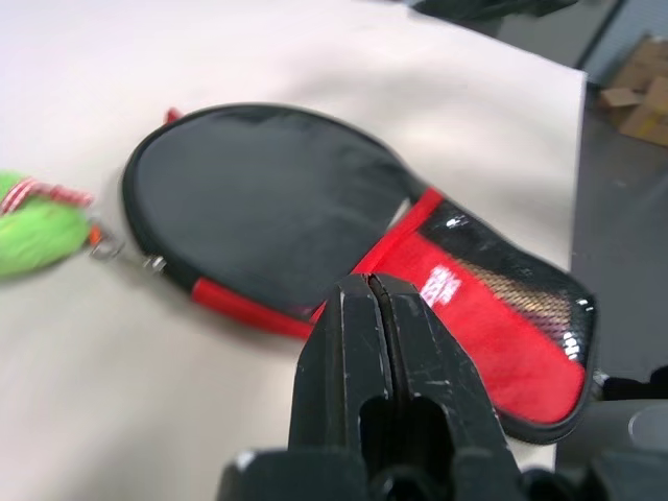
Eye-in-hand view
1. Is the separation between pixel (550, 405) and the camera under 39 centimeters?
Yep
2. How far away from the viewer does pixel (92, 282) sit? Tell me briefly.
About 18.5 centimeters from the camera.
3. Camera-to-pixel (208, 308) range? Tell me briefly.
Approximately 18.6 centimeters.
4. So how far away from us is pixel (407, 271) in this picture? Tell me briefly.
The depth is 21.5 centimeters.
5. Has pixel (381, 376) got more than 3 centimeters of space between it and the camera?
Yep
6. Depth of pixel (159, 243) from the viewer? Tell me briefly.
18.8 centimeters or so.
